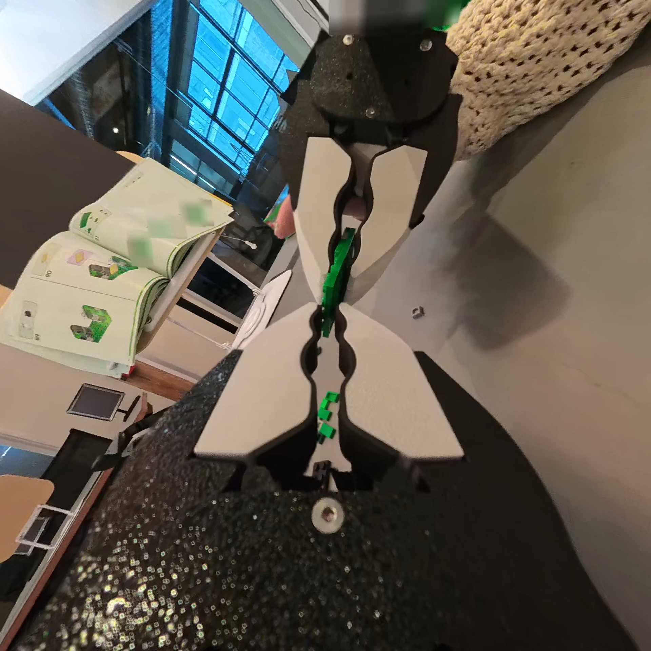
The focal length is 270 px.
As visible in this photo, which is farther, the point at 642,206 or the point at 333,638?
the point at 642,206

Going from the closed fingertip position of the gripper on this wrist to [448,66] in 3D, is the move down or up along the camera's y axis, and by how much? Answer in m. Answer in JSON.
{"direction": "up", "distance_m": 0.123}

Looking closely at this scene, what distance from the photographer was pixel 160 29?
3.37 metres

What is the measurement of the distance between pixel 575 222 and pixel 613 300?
0.06m

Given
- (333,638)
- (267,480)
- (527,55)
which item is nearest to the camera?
(333,638)

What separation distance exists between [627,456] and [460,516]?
9.2cm

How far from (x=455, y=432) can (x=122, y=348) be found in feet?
1.54

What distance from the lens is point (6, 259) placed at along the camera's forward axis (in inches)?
16.15

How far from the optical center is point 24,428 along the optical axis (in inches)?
107.57

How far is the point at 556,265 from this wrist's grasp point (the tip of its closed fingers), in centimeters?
12.5

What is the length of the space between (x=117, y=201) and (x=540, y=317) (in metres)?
0.60

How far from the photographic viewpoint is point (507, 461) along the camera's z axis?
0.204ft

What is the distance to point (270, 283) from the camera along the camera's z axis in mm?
634

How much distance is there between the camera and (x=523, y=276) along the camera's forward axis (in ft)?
0.52

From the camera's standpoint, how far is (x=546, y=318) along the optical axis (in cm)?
13.7

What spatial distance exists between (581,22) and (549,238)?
136mm

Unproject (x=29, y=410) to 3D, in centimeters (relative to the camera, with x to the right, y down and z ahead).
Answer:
(-299.0, 86.1, 275.7)

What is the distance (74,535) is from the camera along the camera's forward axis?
123.7 centimetres

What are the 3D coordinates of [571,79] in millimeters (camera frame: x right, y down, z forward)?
(166, -166, 184)

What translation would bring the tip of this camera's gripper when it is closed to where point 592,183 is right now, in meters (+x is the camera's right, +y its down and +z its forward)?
(0.150, -0.071, 0.010)

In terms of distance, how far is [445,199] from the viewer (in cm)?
26.0

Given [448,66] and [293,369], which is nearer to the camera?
[293,369]

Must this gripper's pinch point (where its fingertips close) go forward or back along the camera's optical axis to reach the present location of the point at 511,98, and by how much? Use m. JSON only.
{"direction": "forward", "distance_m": 0.054}

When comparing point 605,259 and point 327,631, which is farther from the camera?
point 605,259

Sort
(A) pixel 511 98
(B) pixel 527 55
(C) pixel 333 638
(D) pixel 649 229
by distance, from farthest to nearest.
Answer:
(A) pixel 511 98 → (B) pixel 527 55 → (D) pixel 649 229 → (C) pixel 333 638

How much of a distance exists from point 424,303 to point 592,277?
0.311 ft

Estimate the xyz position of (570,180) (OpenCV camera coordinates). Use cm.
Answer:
(14.9, -8.8, 16.6)
